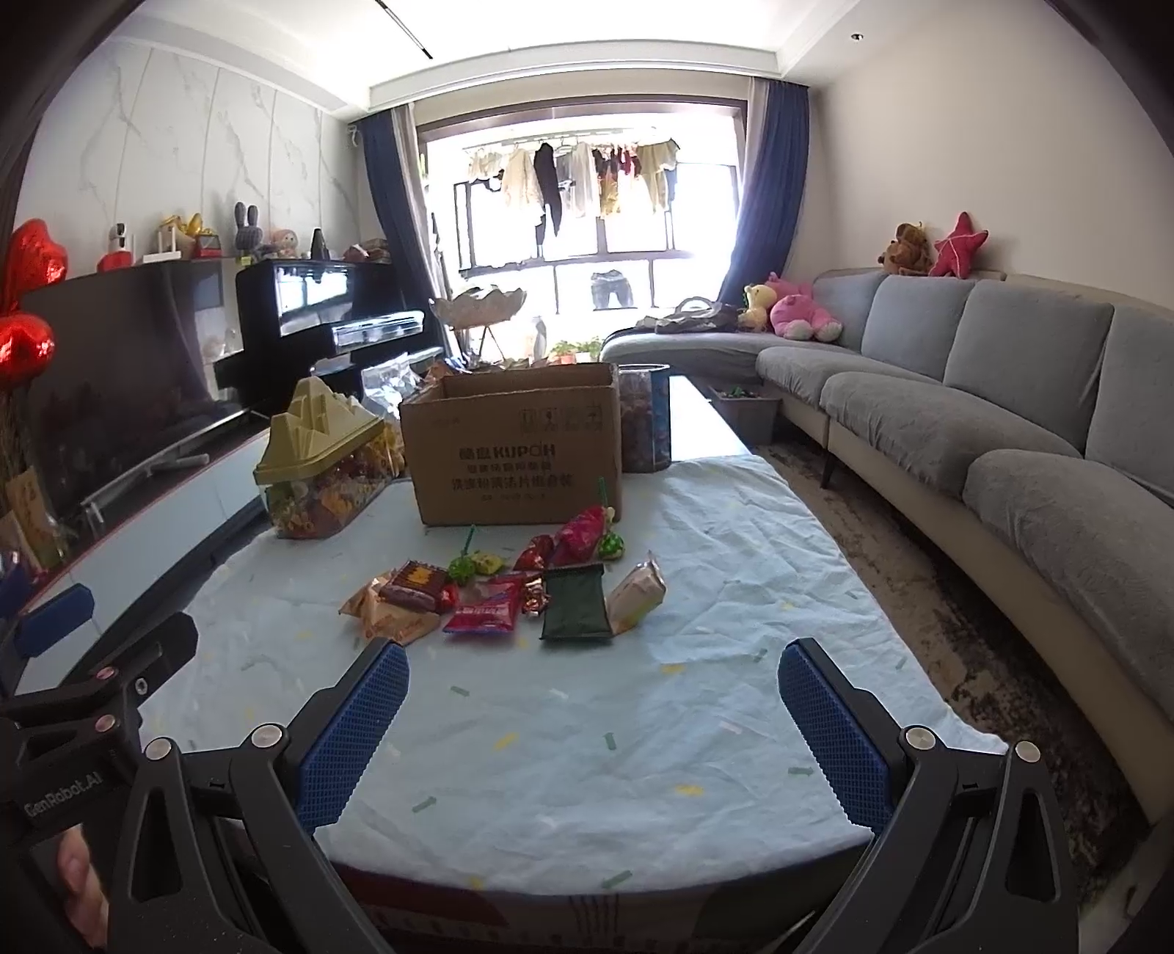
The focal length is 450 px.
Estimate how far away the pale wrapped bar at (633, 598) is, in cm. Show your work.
Real size ≈ 5.4 cm
Edge pixels: (609, 622), (661, 572)
Apparent size = sqrt((661 - 609)^2 + (622 - 572)^2) = 72 px
Distance from the camera = focal length * real size / apparent size = 450 * 5.4 / 72 = 33.8 cm
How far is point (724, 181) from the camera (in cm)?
301.2
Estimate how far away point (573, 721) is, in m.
0.255
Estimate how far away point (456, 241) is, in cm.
381.0
